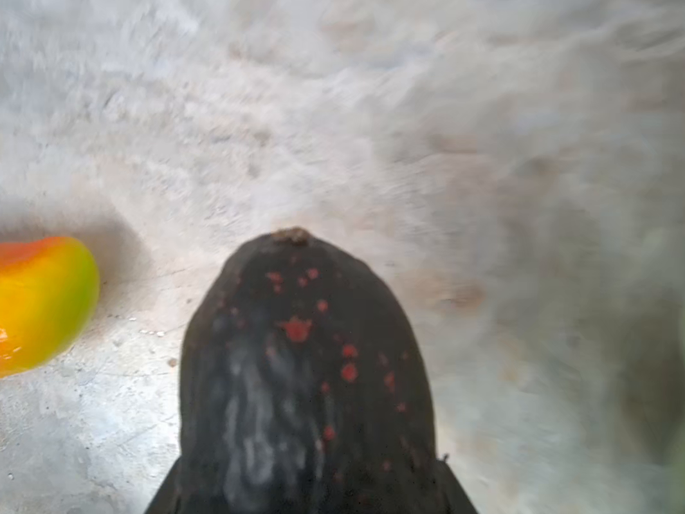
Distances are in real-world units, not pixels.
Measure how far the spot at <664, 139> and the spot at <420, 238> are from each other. 10.5 cm
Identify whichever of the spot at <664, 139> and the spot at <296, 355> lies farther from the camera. the spot at <664, 139>
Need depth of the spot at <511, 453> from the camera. 18.4 cm
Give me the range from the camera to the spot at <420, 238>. 17.8 cm
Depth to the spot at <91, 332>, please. 18.2 cm
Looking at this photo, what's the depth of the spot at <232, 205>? 17.8 cm
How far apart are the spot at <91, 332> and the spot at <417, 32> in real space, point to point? 17.8 cm
